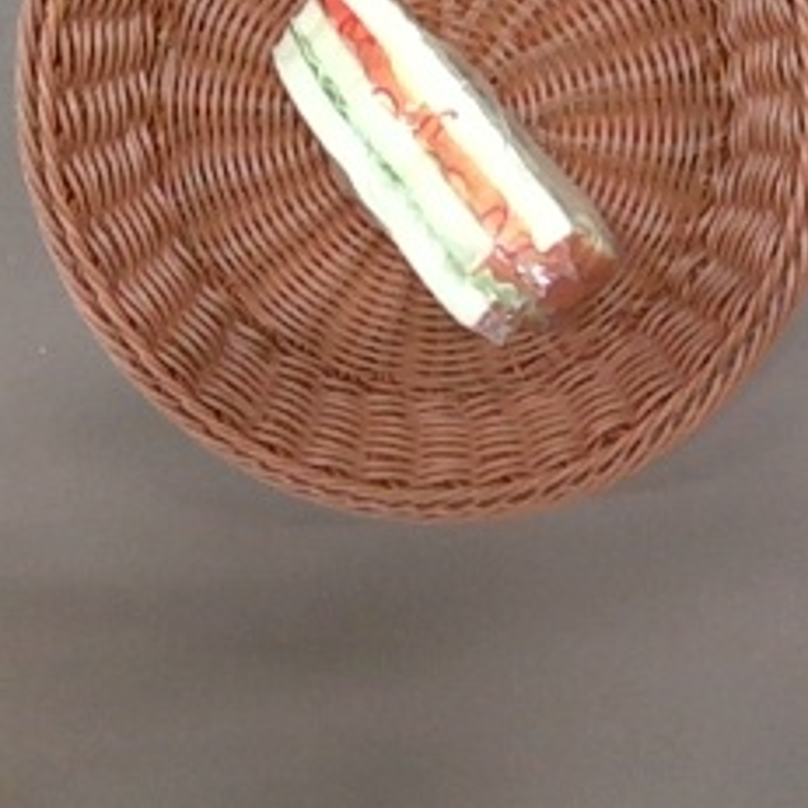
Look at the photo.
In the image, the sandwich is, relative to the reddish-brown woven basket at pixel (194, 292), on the right.
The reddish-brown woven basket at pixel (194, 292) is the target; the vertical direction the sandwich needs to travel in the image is down.
